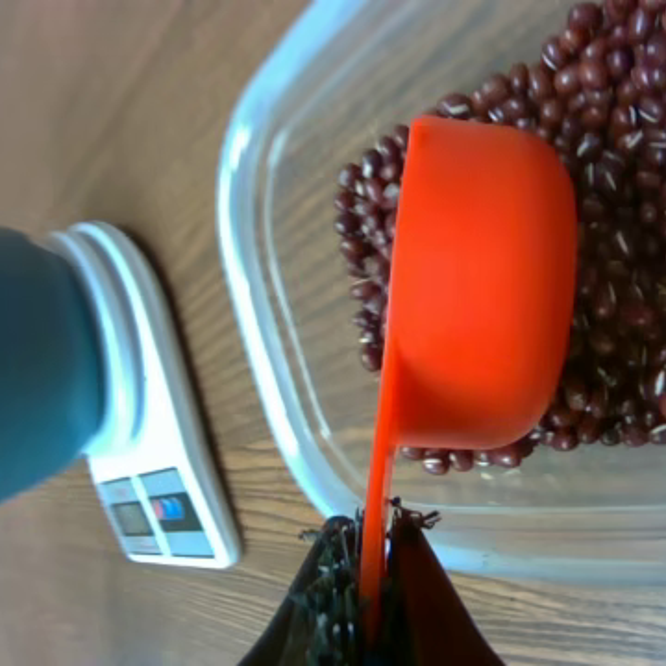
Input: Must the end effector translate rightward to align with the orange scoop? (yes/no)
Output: yes
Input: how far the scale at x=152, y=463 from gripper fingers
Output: 291 mm
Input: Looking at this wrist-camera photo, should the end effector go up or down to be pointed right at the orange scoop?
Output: up
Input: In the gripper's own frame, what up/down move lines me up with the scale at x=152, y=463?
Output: down: 144 mm
